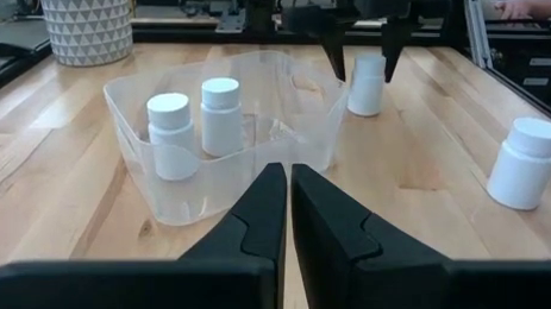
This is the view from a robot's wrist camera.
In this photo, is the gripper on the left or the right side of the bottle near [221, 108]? right
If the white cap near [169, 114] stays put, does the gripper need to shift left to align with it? yes
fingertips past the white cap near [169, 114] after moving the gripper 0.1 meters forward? no
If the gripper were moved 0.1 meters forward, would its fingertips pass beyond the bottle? no
